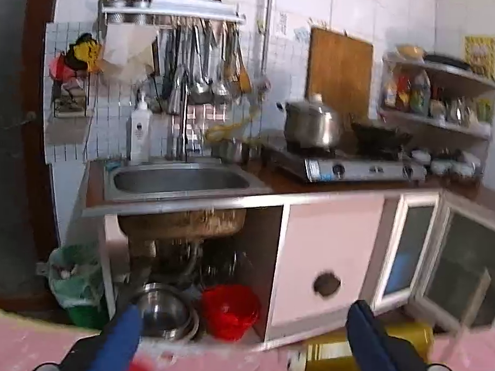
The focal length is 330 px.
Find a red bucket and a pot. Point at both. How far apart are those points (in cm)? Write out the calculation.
Red bucket: pixel (231, 310), depth ≈ 129.8 cm
Pot: pixel (311, 124), depth ≈ 122.1 cm
Gap across the image ≈ 78.8 cm
Depth gap = 129.8 - 122.1 = 7.7 cm
Straight-line distance = √(gap across the image² + depth gap²) = √(78.8² + 7.7²) = 79.2 cm
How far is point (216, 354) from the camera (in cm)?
38.7
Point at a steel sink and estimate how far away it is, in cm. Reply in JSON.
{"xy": [183, 180], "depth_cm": 113.1}
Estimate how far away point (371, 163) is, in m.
1.26
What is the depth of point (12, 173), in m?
1.19
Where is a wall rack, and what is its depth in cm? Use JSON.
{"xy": [177, 11], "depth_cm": 113.0}
